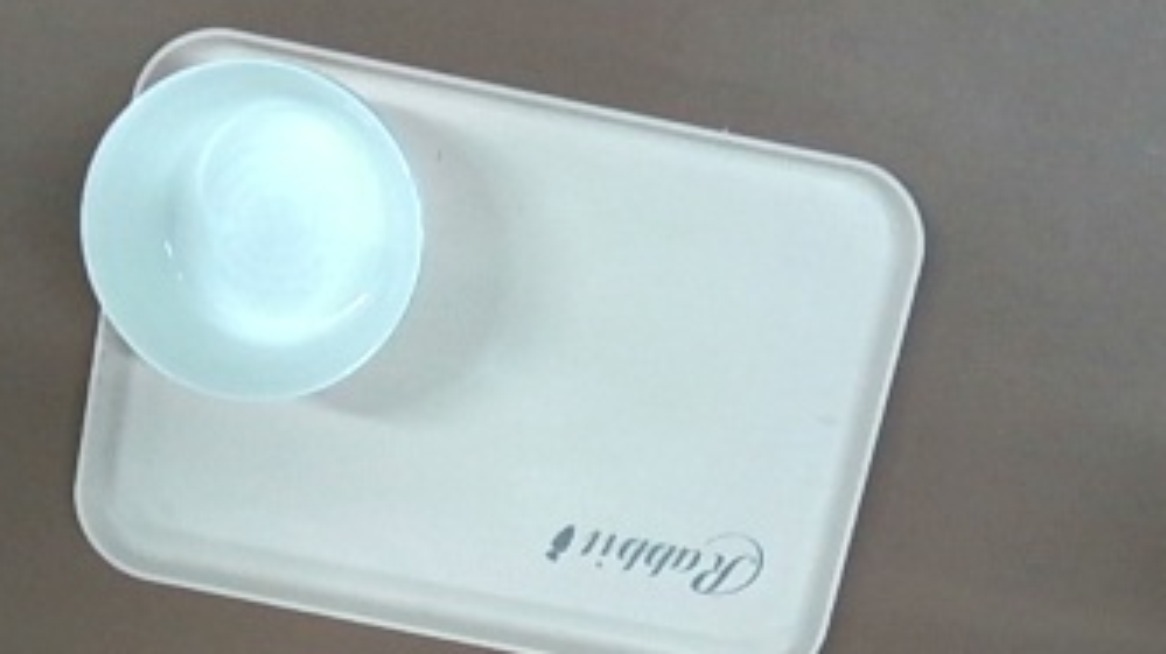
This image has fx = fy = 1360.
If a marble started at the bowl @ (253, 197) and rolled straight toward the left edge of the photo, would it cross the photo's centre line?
No.
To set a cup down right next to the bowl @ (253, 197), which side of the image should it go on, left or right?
Left.
